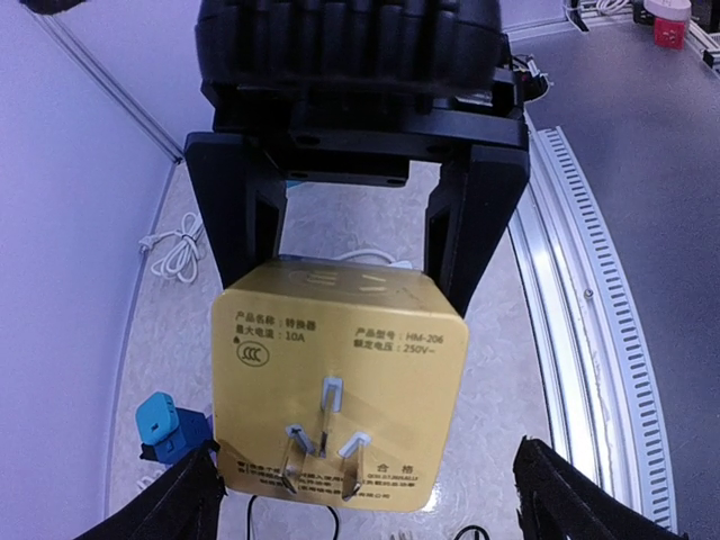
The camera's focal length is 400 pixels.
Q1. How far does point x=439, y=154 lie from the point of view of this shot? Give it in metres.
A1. 0.118 m.

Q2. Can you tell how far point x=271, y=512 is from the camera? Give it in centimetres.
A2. 43.1 cm.

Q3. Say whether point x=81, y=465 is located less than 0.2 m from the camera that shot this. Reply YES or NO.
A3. NO.

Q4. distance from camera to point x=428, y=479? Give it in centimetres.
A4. 9.2 cm.

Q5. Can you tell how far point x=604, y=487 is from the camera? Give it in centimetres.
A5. 31.2 cm.

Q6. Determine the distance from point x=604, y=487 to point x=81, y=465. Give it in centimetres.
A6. 79.0 cm.

